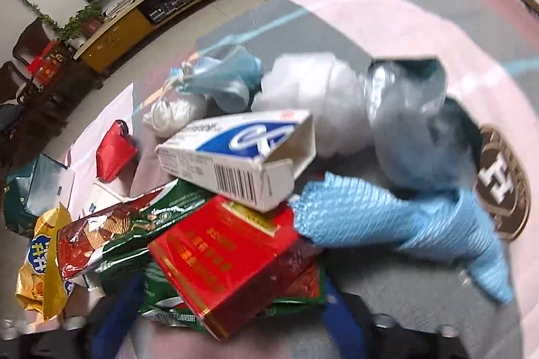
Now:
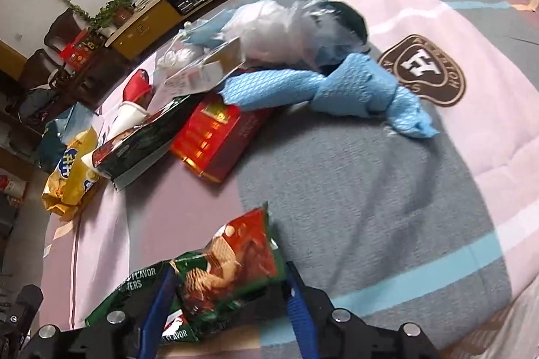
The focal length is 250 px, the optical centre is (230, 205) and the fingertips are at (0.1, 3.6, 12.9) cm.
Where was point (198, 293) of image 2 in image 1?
out of view
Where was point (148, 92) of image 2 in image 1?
[130, 160]
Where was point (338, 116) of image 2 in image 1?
[416, 259]
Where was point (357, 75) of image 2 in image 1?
[465, 226]
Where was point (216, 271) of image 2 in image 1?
out of view
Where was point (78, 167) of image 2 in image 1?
[52, 270]
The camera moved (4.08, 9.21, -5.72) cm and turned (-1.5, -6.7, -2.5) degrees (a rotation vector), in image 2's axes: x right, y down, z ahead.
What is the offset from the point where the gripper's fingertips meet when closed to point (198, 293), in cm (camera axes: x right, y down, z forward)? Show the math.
In image 1: out of view, so can't triangulate
Depth by eye: about 11.4 cm
Right of the camera: about -1.5 cm
Down from the camera: about 4.2 cm
Offset = (right, down, depth) - fingertips = (-1.5, 4.2, 11.4) - (0.1, 3.6, 12.9) = (-1.6, 0.6, -1.5) cm
Between the fingers? yes
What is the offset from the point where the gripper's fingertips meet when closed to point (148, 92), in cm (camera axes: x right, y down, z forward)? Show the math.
In image 1: (130, 160)
Lens distortion: too large to triangulate
Depth by eye: about 28.9 cm
Right of the camera: about -10.7 cm
Down from the camera: about -14.7 cm
Offset = (right, down, depth) - fingertips = (-10.7, -14.7, 28.9) - (0.1, 3.6, 12.9) = (-10.8, -18.3, 16.0) cm
Between the fingers? no
